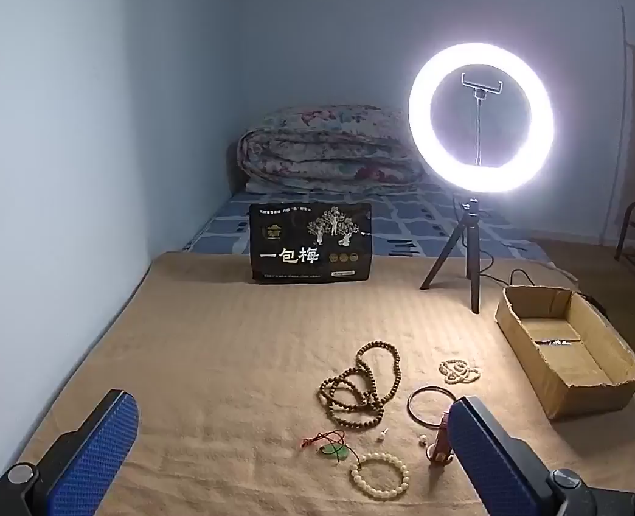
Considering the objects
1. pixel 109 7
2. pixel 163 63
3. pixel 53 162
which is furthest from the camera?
pixel 163 63

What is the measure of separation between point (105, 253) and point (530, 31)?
2.08 m

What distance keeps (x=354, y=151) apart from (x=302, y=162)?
195 millimetres

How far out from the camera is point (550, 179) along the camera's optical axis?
71.10 inches

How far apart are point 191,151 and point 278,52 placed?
92.2 centimetres

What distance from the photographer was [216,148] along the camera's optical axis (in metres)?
1.21

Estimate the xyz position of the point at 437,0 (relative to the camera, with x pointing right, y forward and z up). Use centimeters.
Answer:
(59.9, 143.3, 124.8)

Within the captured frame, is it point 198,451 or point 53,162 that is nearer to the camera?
point 198,451

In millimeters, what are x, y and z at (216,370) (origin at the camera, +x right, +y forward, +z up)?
(-139, 491, -156)

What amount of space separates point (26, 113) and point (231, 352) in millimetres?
461

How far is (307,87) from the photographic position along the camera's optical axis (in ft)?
5.46

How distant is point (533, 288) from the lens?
0.59m

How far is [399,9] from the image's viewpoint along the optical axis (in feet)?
4.82

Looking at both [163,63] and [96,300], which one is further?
[163,63]

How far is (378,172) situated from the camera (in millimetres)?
1371

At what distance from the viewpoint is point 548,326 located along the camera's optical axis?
1.885 feet

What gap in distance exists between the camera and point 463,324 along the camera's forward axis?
0.61 m

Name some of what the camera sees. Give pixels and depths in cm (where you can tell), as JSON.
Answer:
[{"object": "cream bead bracelet", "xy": [379, 476]}, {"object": "red-corded green pendant", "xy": [331, 448], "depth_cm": 37.9}, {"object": "tan woven blanket", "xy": [227, 342], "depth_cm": 54.9}, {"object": "thin dark bangle", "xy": [430, 404]}, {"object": "long brown wooden bead strand", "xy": [357, 388]}]
